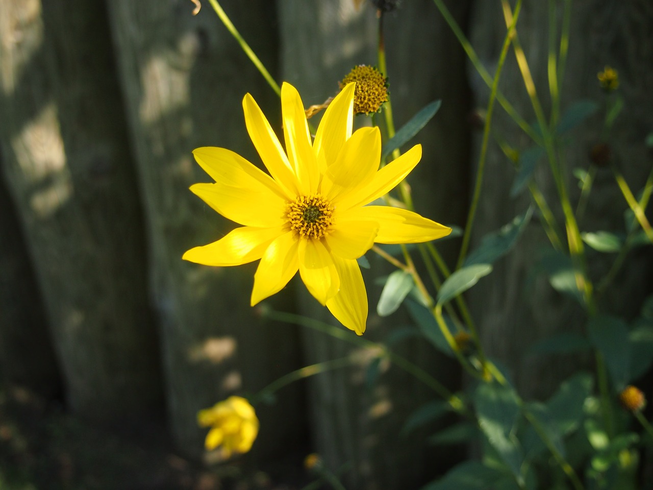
Say whether the green foliage at (410, 128) is located less than 5 in from the camera that shot this. Format: JSON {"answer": false}
How far from the camera would you say the green leaf at (500, 422) is? (Unit: inches) Format: JSON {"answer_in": 11.1}
the depth at the flower center at (310, 216)? (Unit: inches) Format: JSON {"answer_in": 9.3}
What distance is there between the yellow petal at (298, 140) and the green foliage at (410, 128)? (Unit: inches) Format: JSON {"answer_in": 1.3}
